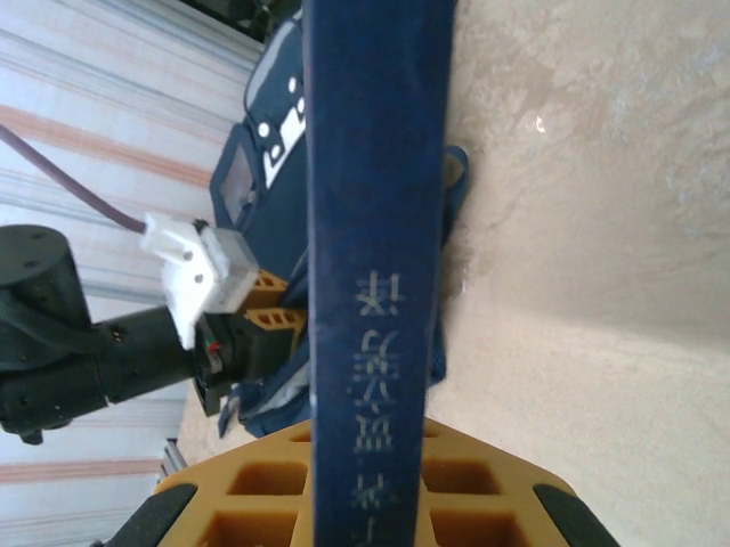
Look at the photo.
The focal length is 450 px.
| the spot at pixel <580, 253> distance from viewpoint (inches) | 9.8 |
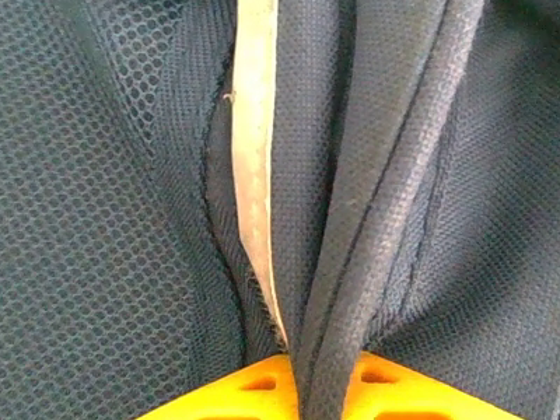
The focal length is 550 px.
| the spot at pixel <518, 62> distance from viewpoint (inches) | 3.9 |
